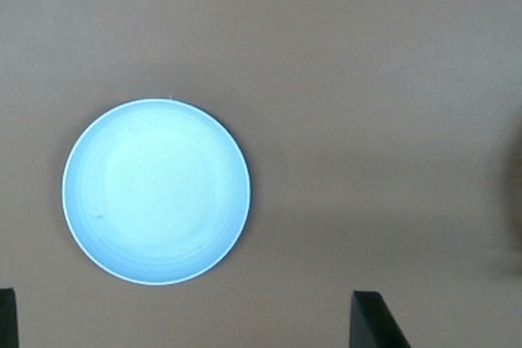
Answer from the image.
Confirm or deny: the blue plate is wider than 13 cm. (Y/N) Y
